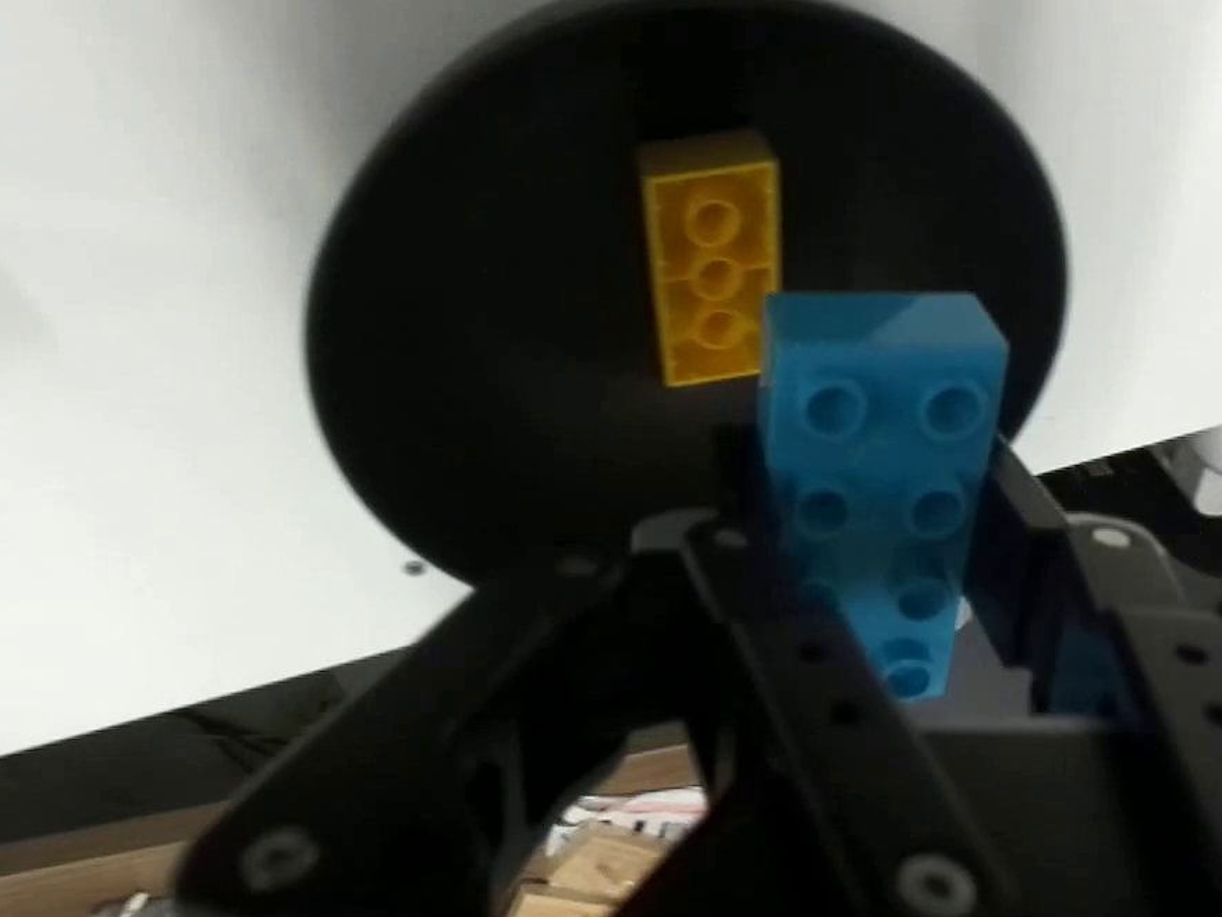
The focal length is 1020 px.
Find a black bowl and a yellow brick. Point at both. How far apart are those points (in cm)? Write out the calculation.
Black bowl: at (471, 281), depth ≈ 26.2 cm
Yellow brick: at (718, 281), depth ≈ 24.7 cm
Gap in the image plane ≈ 6.3 cm
Depth gap = 26.2 − 24.7 = 1.5 cm
Total distance = √(gap in the image plane² + depth gap²) = √(6.3² + 1.5²) = 6.5 cm
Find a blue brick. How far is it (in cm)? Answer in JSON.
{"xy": [876, 448], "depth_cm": 14.5}
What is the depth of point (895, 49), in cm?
19.1
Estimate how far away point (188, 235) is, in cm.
26.0
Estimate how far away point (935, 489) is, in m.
0.146
